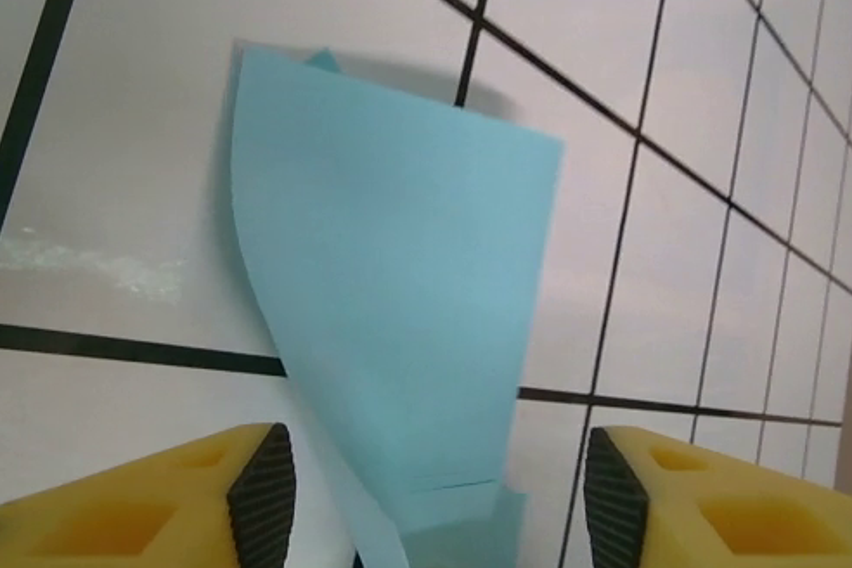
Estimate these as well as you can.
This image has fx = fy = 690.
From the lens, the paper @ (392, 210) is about 16.5 cm away.
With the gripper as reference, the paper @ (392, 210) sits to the left.
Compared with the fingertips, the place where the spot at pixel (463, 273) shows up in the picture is higher.
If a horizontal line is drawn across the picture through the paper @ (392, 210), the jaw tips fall below it.
